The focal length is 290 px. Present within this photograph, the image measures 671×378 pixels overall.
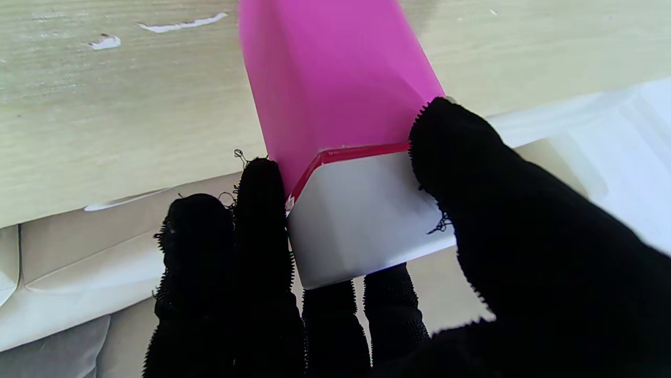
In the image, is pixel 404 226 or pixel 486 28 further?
pixel 486 28

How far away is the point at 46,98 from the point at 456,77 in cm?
33.2

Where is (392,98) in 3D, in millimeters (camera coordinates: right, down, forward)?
(23, -33, 104)

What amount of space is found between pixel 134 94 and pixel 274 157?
12.9 cm

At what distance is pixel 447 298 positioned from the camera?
0.350m

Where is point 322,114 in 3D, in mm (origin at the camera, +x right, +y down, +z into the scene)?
(-3, -25, 97)

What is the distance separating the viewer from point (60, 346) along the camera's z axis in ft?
1.001

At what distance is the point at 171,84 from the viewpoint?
18.4 centimetres

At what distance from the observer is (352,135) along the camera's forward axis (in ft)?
0.317

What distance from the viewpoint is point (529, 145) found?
463 mm

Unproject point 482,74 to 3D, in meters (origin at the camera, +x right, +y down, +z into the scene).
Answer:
(0.164, -0.123, 0.309)

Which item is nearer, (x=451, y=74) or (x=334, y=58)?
(x=334, y=58)

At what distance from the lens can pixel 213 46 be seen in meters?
0.165

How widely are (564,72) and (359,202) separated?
43.8 centimetres

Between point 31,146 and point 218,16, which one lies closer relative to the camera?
point 218,16

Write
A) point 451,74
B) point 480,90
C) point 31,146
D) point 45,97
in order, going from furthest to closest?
point 480,90
point 451,74
point 31,146
point 45,97

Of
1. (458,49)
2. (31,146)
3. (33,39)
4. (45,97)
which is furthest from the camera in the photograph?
(458,49)

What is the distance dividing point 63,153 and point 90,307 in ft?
0.647

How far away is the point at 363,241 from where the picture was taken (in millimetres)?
90

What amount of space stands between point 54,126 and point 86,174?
0.085 meters

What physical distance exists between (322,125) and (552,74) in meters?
0.418

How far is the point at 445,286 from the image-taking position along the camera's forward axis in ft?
1.166

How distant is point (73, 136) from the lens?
0.665ft
